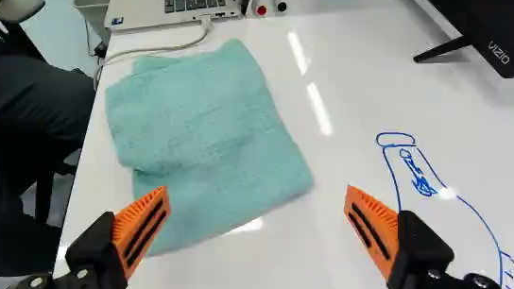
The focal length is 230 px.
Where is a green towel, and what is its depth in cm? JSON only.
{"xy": [197, 128], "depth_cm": 23.2}
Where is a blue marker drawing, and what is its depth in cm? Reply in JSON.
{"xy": [401, 142], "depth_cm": 25.6}
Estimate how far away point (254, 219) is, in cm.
21.4
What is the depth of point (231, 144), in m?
0.226
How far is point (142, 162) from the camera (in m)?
0.221
